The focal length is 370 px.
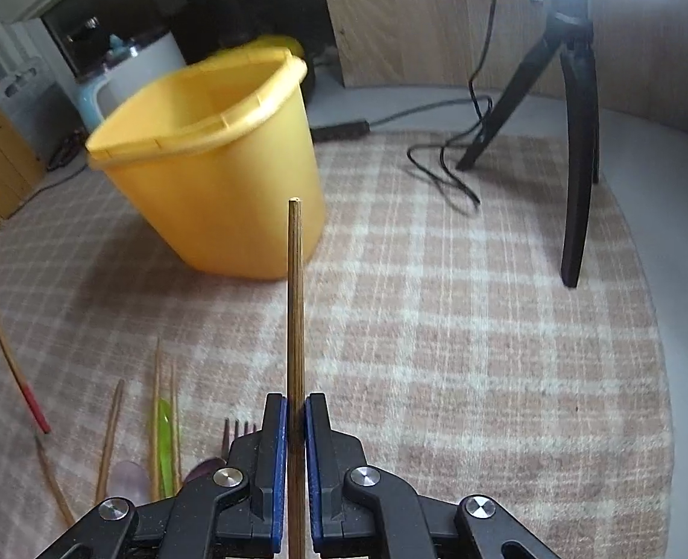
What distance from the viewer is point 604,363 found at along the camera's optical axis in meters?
0.20

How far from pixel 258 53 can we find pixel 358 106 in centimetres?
22.3

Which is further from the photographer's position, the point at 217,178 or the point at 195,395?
the point at 195,395

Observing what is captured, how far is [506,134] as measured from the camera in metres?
0.35

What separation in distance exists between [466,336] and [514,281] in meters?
0.06

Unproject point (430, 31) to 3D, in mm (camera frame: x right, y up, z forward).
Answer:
(118, 309, 380)

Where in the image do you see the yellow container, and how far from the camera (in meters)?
[219, 180], 0.188 meters

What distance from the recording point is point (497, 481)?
171 mm

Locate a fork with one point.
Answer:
[240,427]

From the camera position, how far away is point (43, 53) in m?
0.48

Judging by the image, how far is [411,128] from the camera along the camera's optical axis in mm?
375

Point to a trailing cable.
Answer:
(448,173)

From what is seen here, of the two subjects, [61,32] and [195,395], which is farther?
[61,32]

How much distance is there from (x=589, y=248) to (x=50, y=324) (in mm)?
511

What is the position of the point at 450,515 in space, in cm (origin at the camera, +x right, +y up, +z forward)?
(2.5, -5.1, 6.8)

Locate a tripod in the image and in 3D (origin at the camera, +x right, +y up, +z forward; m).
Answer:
(574, 149), at (0.149, 0.084, 0.194)

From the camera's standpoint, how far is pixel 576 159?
19.6cm

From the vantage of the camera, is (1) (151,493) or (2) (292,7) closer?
(1) (151,493)

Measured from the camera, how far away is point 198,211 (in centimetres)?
21.4

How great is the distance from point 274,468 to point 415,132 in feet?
1.20

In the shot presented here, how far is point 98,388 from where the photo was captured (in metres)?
0.24
